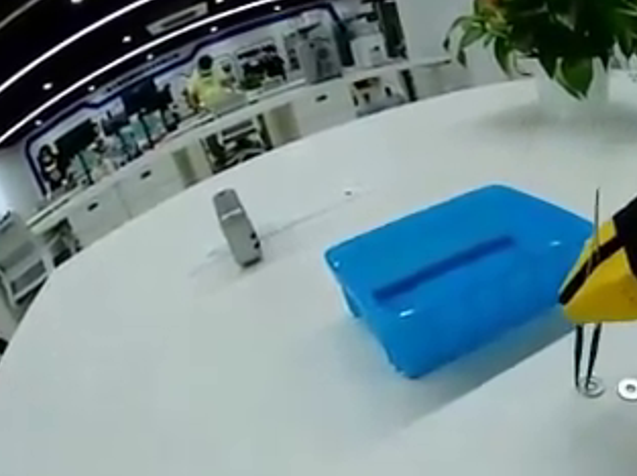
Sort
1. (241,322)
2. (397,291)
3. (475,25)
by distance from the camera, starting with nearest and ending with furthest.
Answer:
(397,291), (241,322), (475,25)

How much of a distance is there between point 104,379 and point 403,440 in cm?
33.1

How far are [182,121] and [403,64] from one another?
299.5 cm

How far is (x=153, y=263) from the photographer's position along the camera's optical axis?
2.112ft

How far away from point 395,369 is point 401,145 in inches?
21.67

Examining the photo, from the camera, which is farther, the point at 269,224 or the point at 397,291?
the point at 269,224

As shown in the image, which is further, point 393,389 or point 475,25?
point 475,25

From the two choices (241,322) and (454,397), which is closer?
(454,397)

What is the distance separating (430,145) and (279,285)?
408 mm

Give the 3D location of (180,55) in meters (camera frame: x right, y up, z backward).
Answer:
(-1.736, 2.259, -4.723)

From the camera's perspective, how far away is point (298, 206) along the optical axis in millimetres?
618

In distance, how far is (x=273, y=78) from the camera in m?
4.937

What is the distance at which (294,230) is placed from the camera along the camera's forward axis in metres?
0.539

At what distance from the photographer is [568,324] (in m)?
0.245

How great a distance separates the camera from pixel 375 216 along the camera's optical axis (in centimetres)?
49.7

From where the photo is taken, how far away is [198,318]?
427mm

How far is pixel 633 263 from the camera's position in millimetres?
137

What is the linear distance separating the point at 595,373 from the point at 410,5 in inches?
139.56

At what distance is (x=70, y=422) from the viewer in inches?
13.96

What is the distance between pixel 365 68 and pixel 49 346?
10.234 feet

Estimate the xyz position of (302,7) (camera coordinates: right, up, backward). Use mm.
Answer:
(-341, 2874, -4780)

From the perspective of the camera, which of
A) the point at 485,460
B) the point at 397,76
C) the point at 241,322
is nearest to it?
the point at 485,460

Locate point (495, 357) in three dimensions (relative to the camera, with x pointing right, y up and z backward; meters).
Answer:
(0.110, -0.073, -0.244)
